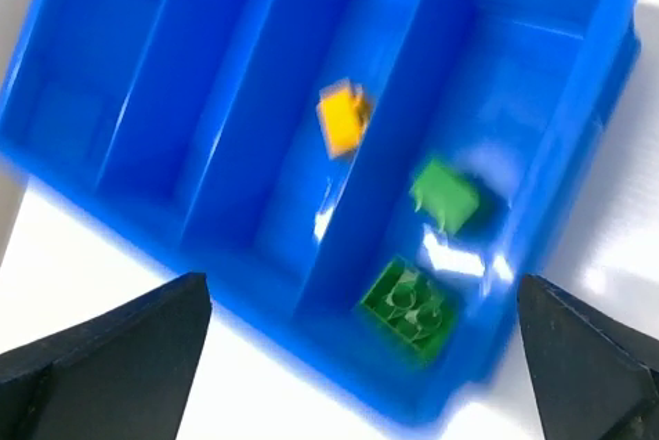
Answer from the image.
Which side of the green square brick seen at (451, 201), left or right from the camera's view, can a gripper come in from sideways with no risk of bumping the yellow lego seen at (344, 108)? right
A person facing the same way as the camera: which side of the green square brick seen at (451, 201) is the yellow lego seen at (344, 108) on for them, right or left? left
